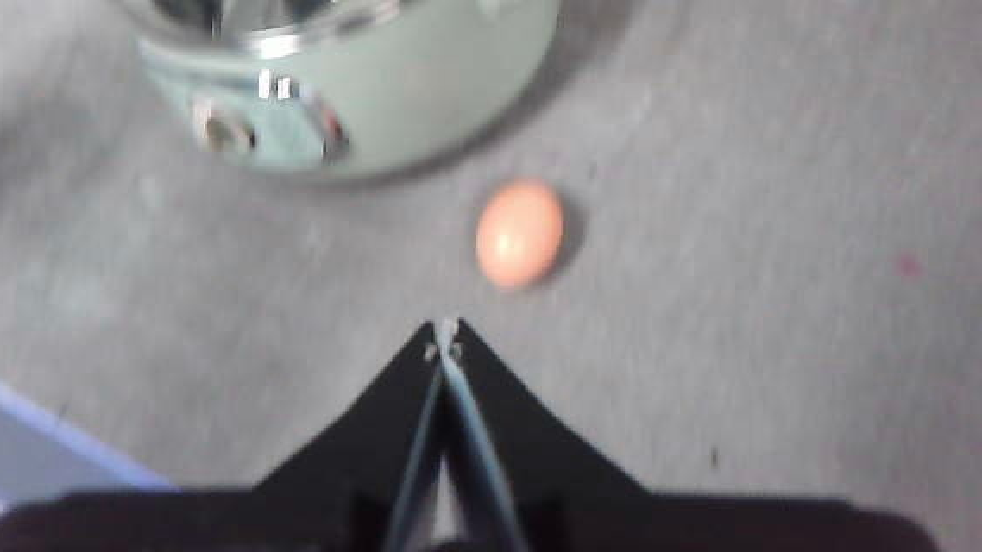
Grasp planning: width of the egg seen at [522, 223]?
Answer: 43 millimeters.
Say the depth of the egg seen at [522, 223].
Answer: 393 millimeters.
